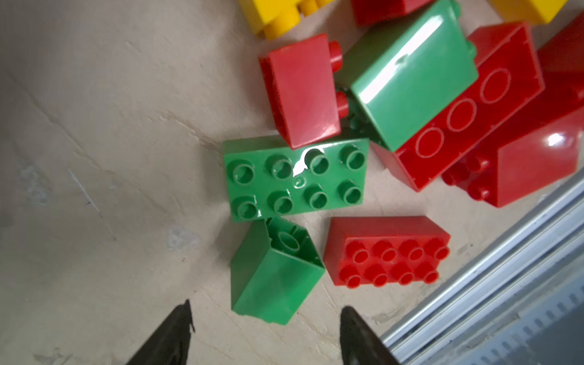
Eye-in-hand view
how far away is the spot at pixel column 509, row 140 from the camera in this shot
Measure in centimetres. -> 11.5 centimetres
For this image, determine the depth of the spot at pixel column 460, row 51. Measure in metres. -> 0.092 metres
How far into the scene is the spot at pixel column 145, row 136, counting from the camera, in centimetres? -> 10.3 centimetres
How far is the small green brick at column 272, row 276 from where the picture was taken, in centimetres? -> 11.3 centimetres
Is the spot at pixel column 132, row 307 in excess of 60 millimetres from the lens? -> yes
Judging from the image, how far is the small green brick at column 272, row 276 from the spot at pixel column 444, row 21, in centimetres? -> 11.3 centimetres
